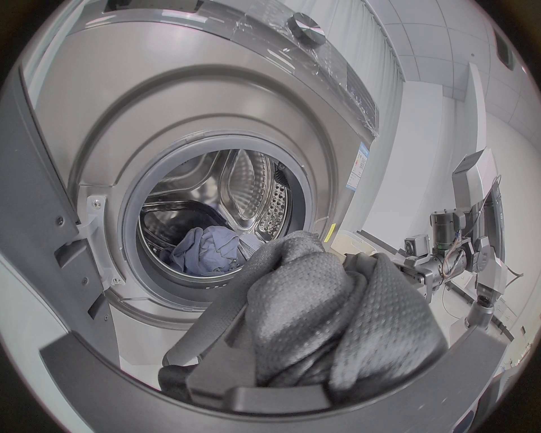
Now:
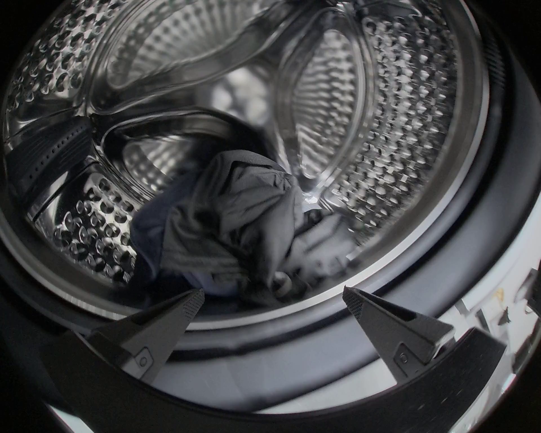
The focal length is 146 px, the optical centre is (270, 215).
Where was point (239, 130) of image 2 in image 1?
[203, 205]
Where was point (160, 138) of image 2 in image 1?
[165, 210]
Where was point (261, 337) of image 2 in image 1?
[219, 282]
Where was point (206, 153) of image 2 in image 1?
[187, 216]
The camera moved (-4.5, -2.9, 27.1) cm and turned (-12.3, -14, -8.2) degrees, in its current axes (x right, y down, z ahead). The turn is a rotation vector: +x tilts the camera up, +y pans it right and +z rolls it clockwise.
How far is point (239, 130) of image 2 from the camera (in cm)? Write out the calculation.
Same point in image 1: (203, 205)
Lens distortion: too large to triangulate
Depth ≈ 19.4 cm
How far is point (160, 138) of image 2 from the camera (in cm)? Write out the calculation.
Same point in image 1: (165, 210)
Lens distortion: too large to triangulate
Depth ≈ 17.2 cm
